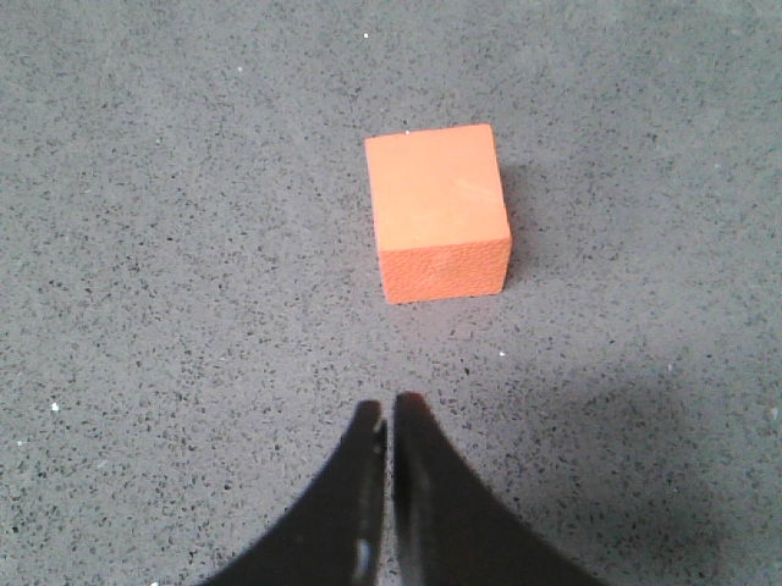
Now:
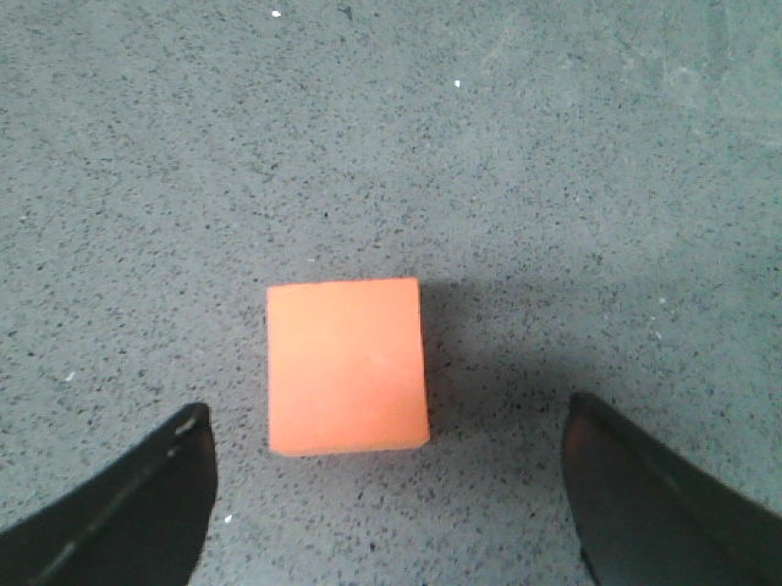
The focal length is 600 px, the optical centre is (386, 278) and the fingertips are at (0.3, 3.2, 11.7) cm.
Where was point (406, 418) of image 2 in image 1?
[489, 223]
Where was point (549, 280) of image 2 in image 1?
[609, 156]
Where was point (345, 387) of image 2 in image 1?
[435, 204]
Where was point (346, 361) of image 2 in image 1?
[435, 186]
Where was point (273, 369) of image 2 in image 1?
[374, 196]
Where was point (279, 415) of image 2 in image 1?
[383, 227]
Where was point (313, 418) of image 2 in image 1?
[411, 227]
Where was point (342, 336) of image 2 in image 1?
[430, 168]
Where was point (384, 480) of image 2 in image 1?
[472, 319]
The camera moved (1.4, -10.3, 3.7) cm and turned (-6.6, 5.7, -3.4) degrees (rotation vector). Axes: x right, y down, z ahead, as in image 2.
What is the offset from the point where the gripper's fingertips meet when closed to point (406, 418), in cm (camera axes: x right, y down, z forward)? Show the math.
In image 1: (489, 223)
Lens distortion: small
Corrected for the turn = (489, 223) rotated by (6.6, -5.7, 3.4) degrees = (435, 158)
Parallax in y = 158 - 418 = -260 px
Pixels from centre = 158 - 278 = -120 px
Depth = (focal length * move down - pixels from centre * move ahead) / parallax = (600 * (-10.3) - (-120) * 3.7) / (-260) = (-6180 - (-444)) / (-260) = -5736 / (-260) = 22.1 cm
Right of the camera = (x - centre x) * depth / focal length = (406 - 386) * 22.1 / 600 = 0.7 cm
Down from the camera = (y - centre y) * depth / focal length = (418 - 278) * 22.1 / 600 = 5.2 cm
From the fingertips = (right, down, depth) - fingertips = (0.7, 5.2, 22.1) - (0.3, 3.2, 11.7) = (0.4, 2.0, 10.4) cm
Between the fingers? no
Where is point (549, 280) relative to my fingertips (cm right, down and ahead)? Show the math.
In image 1: (609, 156)
Lens distortion: small
Corrected for the turn = (609, 156) rotated by (6.6, -5.7, 3.4) degrees = (557, 99)
Parallax in y = 99 - 280 = -181 px
Pixels from centre = 99 - 278 = -179 px
Depth = (focal length * move down - pixels from centre * move ahead) / parallax = (600 * (-10.3) - (-179) * 3.7) / (-181) = (-6180 - (-662.3)) / (-181) = -5517.7 / (-181) = 30.5 cm
Right of the camera = (x - centre x) * depth / focal length = (549 - 386) * 30.5 / 600 = 8.3 cm
Down from the camera = (y - centre y) * depth / focal length = (280 - 278) * 30.5 / 600 = 0.1 cm
From the fingertips = (right, down, depth) - fingertips = (8.3, 0.1, 30.5) - (0.3, 3.2, 11.7) = (8.0, -3.1, 18.8) cm
Between the fingers? no
